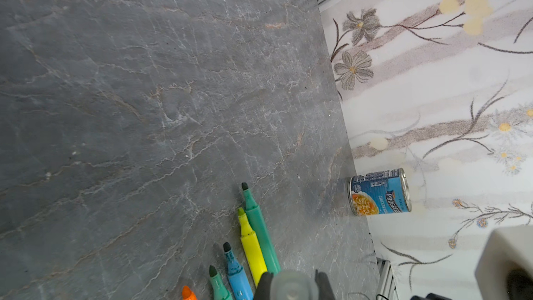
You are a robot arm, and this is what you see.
approx. length of the soup can = 5 in
the translucent grey plastic pen cap depth estimate = 3 in
the soup can observed depth = 19 in
